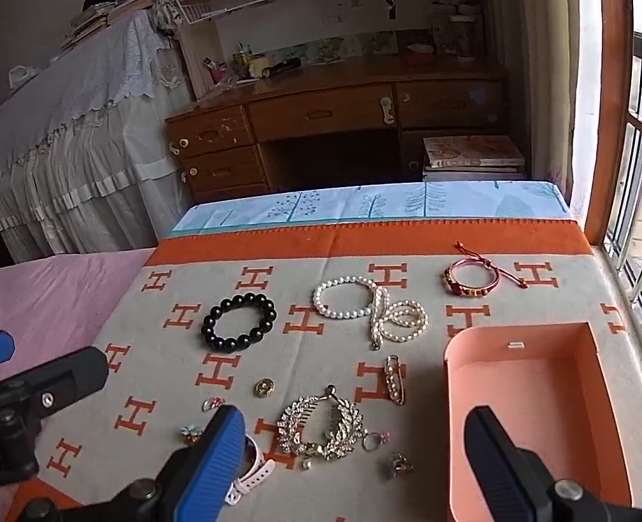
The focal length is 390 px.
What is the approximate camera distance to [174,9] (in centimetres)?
123.5

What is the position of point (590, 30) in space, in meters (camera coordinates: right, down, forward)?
(0.464, -0.440, 0.486)

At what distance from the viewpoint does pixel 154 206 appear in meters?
1.48

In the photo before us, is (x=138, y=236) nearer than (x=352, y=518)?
No

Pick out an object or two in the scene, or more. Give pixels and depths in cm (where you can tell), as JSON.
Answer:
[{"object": "pearl necklace", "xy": [372, 310]}, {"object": "red cord bracelet", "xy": [471, 278]}, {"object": "black bead bracelet", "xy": [238, 323]}, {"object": "crystal leaf comb", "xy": [321, 428], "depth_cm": 31.2}, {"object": "hair clip", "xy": [394, 378], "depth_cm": 33.7}, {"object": "pink open box", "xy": [537, 418], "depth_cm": 26.4}]

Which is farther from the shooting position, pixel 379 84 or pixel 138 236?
pixel 138 236

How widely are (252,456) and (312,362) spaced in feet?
0.37

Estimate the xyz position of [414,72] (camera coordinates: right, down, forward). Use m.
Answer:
(0.272, -0.587, 1.077)

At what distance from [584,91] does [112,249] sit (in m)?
1.88

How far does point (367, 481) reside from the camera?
0.26 m

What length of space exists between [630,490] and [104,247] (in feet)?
6.46

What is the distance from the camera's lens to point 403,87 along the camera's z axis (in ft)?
3.57

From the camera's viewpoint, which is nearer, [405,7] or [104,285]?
[104,285]

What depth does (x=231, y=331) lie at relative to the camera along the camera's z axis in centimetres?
43.6

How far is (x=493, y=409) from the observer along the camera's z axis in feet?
0.93

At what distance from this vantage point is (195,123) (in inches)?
52.16

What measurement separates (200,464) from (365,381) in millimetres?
275

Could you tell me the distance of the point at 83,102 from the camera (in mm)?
1382
